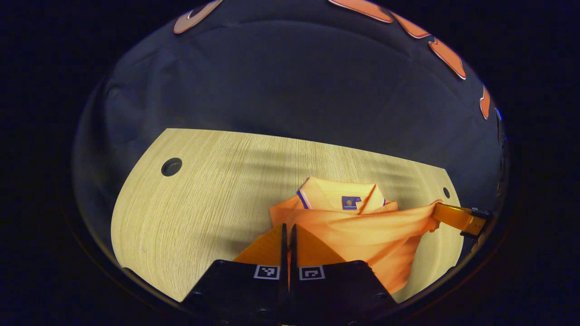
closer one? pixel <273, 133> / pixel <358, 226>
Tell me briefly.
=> It's pixel <358, 226>.
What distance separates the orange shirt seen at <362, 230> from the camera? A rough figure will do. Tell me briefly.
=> I'd say 8 inches.
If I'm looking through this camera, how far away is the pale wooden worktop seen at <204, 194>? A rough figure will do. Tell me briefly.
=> I'd estimate 9 inches.
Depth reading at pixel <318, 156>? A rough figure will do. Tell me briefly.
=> I'd say 13 inches.
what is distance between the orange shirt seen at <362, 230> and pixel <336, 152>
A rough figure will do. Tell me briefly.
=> It comes to 9 inches.
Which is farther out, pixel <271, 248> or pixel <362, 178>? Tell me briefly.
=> I think pixel <362, 178>.
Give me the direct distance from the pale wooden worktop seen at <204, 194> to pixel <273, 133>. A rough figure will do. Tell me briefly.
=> They're about 9 inches apart.
